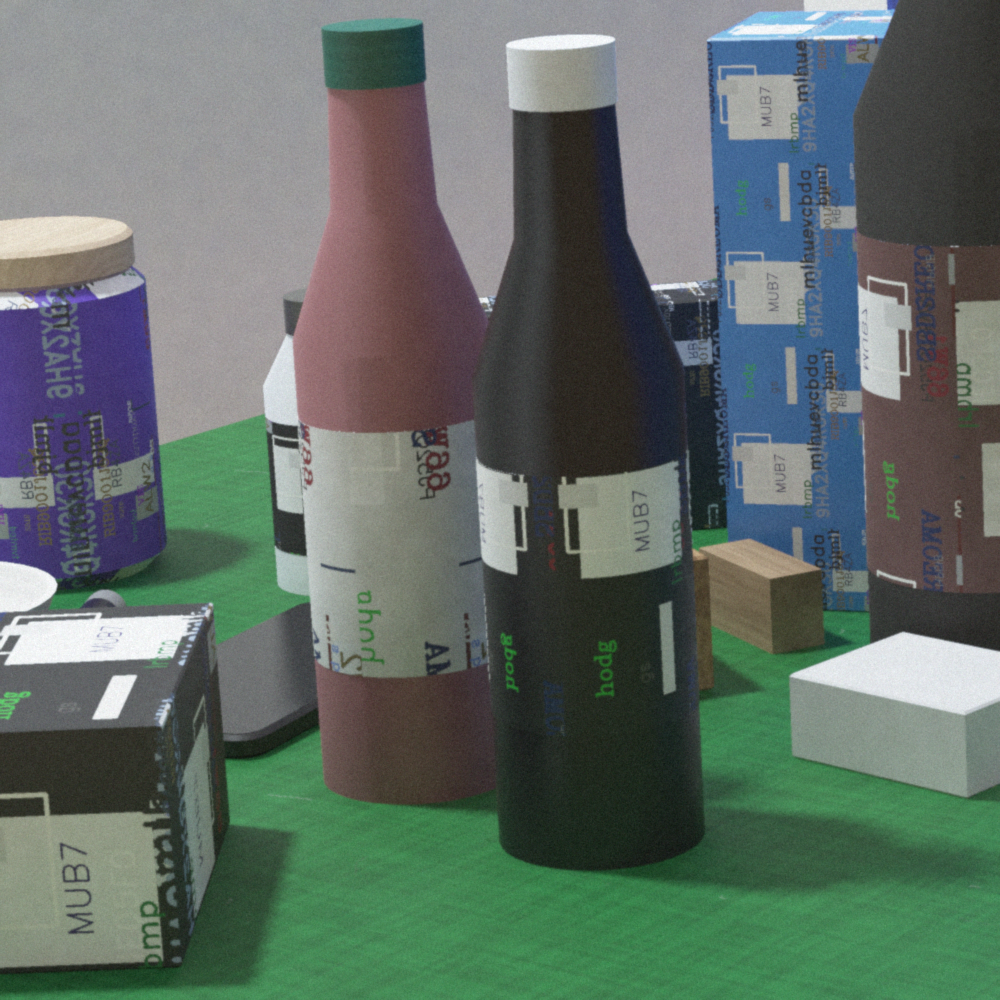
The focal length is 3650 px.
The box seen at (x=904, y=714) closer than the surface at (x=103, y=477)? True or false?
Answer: true
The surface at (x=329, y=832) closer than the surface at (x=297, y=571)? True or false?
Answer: true
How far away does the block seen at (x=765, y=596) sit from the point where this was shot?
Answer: around 1226 mm
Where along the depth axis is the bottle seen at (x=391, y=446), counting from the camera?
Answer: around 1070 mm
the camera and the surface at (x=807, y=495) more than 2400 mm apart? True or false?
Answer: false
